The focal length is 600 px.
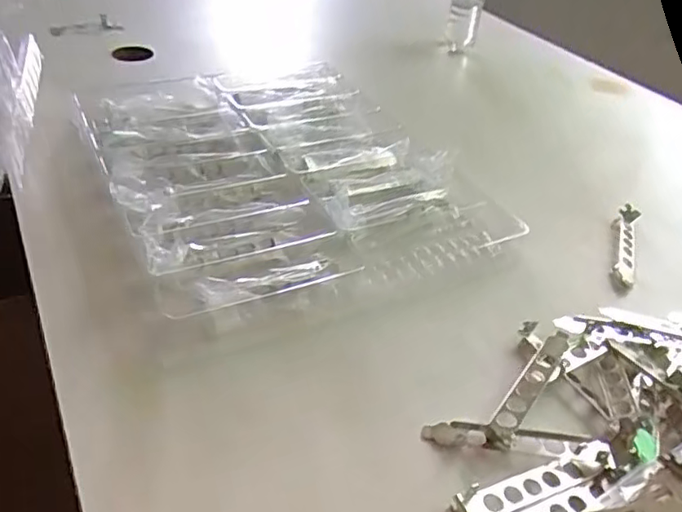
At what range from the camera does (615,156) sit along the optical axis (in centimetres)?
74.7

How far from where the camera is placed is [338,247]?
51.2 centimetres

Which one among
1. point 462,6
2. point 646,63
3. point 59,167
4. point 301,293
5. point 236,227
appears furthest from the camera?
point 646,63

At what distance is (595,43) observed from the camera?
1.105 meters

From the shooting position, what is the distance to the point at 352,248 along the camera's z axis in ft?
1.726

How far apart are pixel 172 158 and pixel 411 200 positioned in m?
0.241

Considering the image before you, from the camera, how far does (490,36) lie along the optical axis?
92.9 centimetres

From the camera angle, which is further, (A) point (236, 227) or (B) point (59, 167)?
(B) point (59, 167)

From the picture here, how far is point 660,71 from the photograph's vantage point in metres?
1.167

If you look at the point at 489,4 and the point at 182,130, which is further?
the point at 489,4

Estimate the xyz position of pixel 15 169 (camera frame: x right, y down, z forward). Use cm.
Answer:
(-33.3, -8.9, 61.0)

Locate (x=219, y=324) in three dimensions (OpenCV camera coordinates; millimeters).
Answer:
(-90, 50, 439)

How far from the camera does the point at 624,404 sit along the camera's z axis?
0.414 m

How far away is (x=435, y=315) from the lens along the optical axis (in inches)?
19.47

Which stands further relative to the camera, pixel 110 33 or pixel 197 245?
pixel 110 33

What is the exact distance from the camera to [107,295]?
496 millimetres

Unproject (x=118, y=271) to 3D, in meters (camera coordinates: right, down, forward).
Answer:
(-0.191, 0.013, 0.511)

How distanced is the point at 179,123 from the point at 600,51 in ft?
2.769

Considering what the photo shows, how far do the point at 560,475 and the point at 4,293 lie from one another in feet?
1.744

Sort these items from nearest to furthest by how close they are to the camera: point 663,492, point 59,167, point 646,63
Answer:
1. point 663,492
2. point 59,167
3. point 646,63

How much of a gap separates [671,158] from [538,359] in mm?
444

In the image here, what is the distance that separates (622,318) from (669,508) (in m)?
0.180
